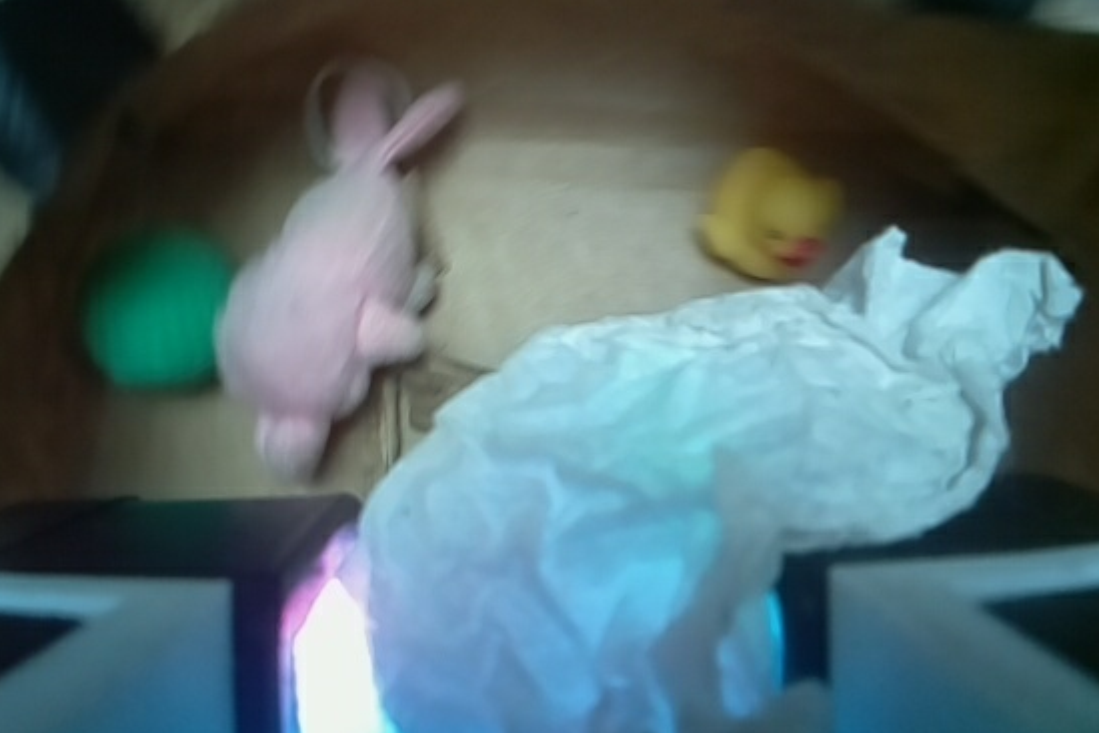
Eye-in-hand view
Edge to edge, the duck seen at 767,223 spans 3.1 cm.
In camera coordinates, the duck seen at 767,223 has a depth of 16.2 cm.
